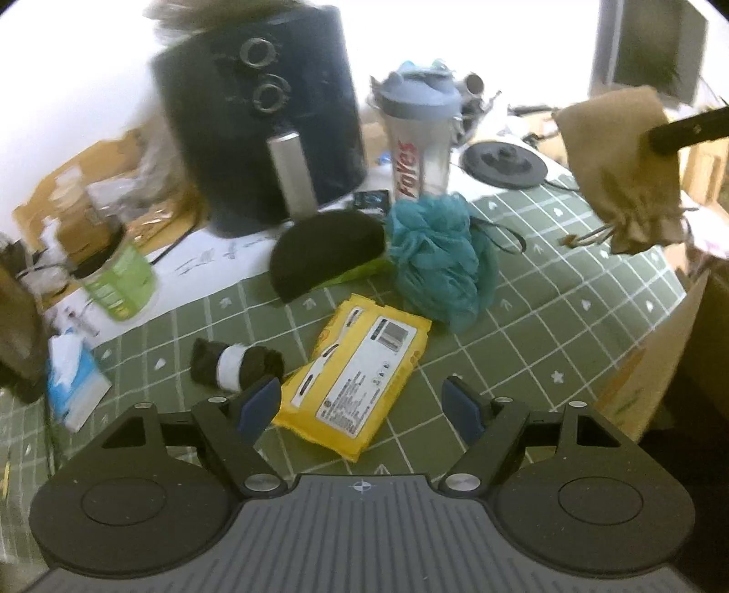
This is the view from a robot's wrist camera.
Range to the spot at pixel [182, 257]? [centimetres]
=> That's 43.1cm.
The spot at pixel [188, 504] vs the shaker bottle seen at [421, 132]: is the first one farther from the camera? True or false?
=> False.
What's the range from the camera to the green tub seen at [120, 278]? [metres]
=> Estimated at 0.326m.
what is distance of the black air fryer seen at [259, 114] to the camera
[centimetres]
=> Looks like 30.3cm.
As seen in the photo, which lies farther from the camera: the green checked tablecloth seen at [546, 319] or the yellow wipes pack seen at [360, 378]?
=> Looks like the green checked tablecloth.
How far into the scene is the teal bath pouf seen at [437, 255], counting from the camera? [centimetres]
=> It's about 26.6cm away.
